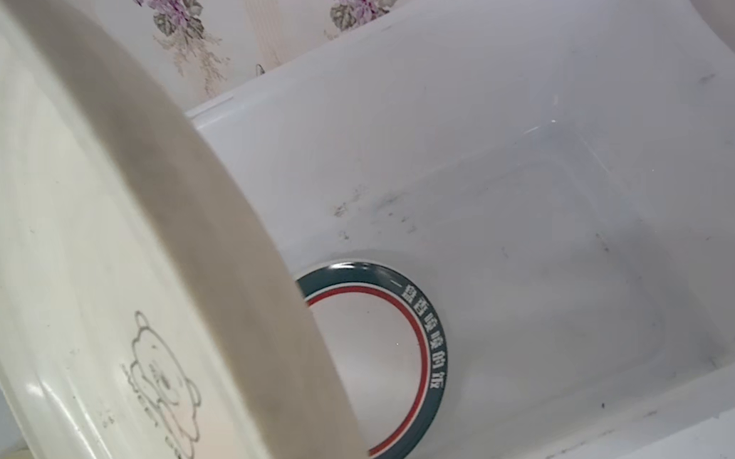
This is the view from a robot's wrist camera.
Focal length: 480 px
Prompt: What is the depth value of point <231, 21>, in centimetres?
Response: Maybe 53.3 centimeters.

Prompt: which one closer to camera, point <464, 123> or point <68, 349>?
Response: Point <68, 349> is nearer the lens.

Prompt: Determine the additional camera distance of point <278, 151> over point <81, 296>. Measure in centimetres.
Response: 26.0 centimeters behind.

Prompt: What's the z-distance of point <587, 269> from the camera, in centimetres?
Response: The depth is 38.7 centimeters.

